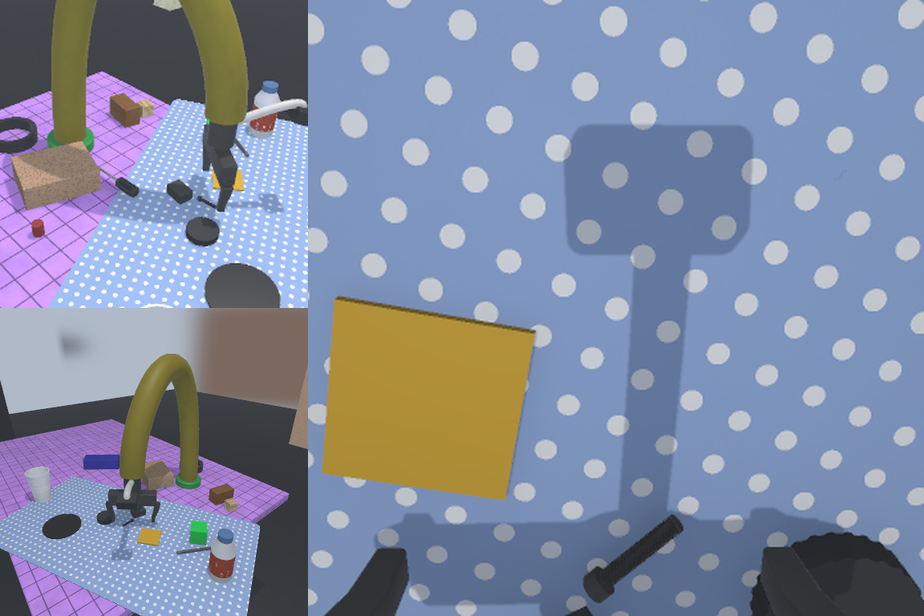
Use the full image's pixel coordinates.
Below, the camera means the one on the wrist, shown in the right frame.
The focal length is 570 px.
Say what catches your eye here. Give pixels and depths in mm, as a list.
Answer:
- cap (852, 578): 178 mm
- tile (423, 398): 159 mm
- bolt (630, 559): 176 mm

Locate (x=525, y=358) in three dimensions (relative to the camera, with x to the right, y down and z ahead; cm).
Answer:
(-2.5, 1.4, 15.7)

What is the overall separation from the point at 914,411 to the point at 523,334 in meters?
0.118

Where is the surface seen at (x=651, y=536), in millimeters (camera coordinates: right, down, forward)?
(11, 69, 175)

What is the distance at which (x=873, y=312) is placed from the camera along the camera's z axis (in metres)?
0.165

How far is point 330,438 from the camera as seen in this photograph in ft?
0.525

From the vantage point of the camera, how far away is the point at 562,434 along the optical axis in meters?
0.169

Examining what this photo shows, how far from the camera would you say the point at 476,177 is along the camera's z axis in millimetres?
145

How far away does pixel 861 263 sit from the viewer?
16.0cm

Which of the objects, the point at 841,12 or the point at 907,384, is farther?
the point at 907,384

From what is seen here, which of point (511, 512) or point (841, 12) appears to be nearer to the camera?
point (841, 12)

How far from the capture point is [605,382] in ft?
0.541

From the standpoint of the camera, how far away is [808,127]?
0.148 m

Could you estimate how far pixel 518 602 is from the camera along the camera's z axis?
0.610 feet

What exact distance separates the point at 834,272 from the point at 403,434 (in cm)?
12.9

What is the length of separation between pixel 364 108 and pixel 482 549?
13.3 centimetres

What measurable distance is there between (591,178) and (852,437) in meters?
0.110
